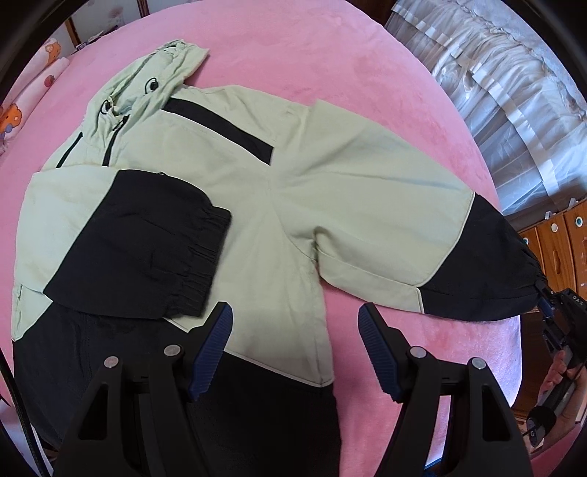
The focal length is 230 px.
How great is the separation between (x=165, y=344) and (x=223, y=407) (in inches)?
3.15

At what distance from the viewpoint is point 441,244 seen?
0.227 m

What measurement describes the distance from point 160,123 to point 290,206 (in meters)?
0.227

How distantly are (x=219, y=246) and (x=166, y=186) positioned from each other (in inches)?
3.98

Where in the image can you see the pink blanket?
(294, 43)

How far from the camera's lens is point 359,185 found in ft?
0.748

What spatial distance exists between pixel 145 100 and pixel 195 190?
8.40 inches

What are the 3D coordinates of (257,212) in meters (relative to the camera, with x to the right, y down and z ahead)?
(-0.032, -0.035, 0.213)

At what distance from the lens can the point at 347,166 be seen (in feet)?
0.752

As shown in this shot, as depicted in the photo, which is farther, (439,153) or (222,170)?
(439,153)

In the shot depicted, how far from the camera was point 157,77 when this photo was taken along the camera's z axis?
0.818 feet

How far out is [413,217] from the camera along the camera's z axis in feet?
0.753

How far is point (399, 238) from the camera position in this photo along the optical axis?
21.9 cm

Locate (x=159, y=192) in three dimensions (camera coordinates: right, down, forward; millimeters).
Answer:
(-148, -64, 217)

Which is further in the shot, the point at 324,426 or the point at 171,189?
the point at 171,189

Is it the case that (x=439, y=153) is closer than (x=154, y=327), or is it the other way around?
(x=154, y=327)

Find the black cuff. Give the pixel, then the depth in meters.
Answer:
(206, 253), 0.203 meters

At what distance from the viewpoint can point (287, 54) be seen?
12.49 inches

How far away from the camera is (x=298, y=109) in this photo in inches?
10.12
